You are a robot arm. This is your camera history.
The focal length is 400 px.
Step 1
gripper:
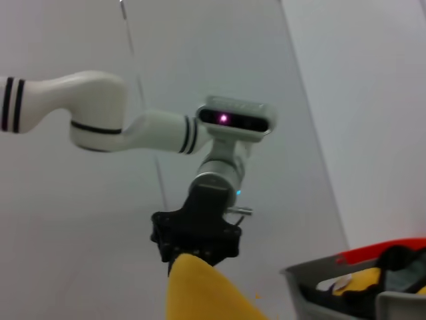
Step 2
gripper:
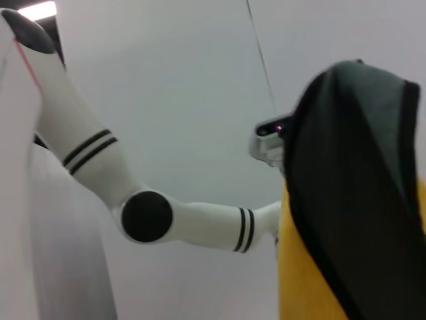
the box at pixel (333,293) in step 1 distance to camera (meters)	0.576
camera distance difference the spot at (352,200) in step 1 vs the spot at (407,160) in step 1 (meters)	0.168
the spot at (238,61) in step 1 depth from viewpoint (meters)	0.943
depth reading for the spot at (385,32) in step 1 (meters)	0.719
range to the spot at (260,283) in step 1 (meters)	0.853
